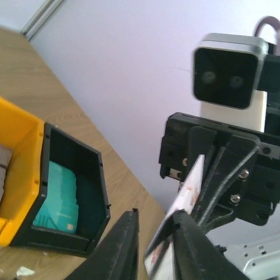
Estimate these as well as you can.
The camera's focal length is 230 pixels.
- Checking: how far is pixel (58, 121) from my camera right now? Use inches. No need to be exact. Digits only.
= 21
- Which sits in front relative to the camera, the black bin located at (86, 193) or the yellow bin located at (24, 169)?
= yellow bin
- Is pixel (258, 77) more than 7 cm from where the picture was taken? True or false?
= True
